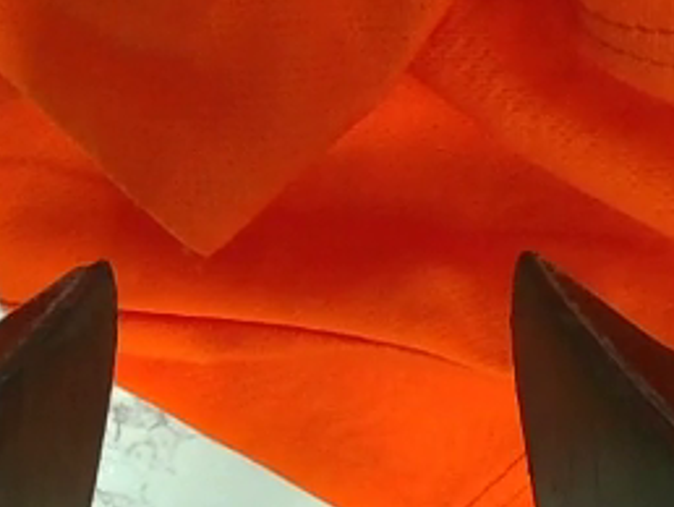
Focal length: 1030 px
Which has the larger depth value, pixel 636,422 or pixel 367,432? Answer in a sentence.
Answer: It's pixel 367,432.
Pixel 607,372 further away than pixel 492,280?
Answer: No.
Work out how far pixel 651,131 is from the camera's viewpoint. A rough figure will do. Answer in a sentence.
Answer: It's roughly 18 cm from the lens.
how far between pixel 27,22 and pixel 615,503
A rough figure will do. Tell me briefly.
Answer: Looks like 10 cm.
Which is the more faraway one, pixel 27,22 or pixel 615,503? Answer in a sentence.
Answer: That's pixel 27,22.
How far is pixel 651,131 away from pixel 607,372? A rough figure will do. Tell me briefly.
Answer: About 9 cm, straight-line.
